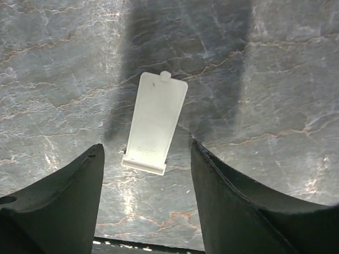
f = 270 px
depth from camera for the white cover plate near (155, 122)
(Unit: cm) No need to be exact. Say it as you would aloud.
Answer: fifteen centimetres
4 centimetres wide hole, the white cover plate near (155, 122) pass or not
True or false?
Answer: true
